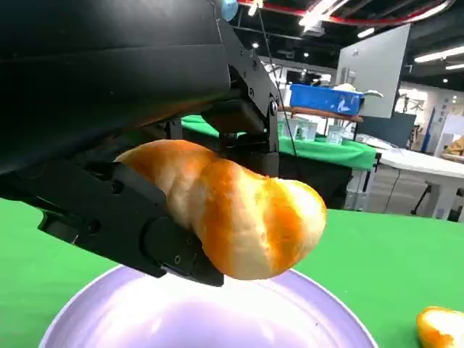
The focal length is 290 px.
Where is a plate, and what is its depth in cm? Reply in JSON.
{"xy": [211, 319], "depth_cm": 21.1}
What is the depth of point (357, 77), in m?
1.306
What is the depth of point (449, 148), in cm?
224.9
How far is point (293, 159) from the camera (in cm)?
85.1
